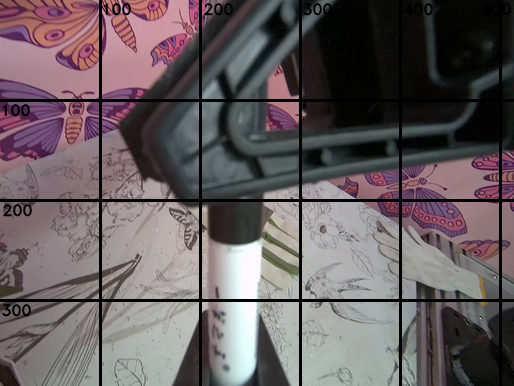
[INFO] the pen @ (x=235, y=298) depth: 0.06 m
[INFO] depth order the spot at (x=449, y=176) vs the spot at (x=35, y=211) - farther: the spot at (x=449, y=176)
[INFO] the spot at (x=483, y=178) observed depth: 0.56 m
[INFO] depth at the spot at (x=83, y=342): 0.26 m
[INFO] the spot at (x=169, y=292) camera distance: 0.33 m
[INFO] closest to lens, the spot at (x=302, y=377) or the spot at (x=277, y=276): the spot at (x=302, y=377)
